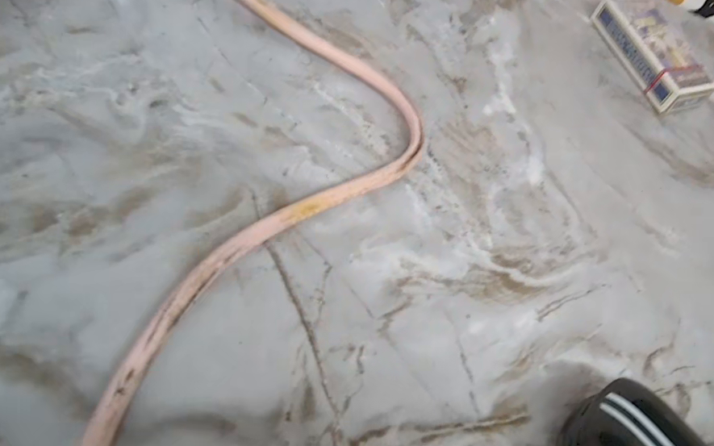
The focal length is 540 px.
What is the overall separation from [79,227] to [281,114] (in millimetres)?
97

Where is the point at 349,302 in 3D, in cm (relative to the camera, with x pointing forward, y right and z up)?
(21.4, -0.2, -3.0)

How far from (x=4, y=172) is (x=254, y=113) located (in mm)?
92

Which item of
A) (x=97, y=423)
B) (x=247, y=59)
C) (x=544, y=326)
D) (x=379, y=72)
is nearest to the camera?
(x=97, y=423)

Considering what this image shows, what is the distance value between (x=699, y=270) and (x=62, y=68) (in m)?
0.34

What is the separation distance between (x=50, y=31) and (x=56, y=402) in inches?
5.46

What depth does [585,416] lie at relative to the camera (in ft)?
0.63

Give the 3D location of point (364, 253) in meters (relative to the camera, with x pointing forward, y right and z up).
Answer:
(0.230, 0.004, -0.014)

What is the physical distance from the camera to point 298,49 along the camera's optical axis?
28.6 centimetres

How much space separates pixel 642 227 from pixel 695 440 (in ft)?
0.50

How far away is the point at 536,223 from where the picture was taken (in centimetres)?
27.9

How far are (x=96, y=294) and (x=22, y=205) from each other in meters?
0.04

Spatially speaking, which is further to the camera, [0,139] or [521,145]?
[521,145]

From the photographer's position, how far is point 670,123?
39.8 centimetres

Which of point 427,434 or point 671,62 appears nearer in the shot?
point 427,434

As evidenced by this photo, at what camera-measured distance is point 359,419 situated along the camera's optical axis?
18.6 centimetres

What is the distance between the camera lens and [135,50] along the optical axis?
0.814 feet

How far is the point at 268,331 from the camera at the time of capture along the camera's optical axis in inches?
7.68

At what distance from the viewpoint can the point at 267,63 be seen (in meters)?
0.27

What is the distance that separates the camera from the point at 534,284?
10.04 inches

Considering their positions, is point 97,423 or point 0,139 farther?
point 0,139

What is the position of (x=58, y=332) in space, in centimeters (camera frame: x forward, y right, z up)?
(17.3, -8.7, -3.2)

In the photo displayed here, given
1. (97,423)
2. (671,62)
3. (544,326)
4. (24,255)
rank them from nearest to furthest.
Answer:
(97,423), (24,255), (544,326), (671,62)
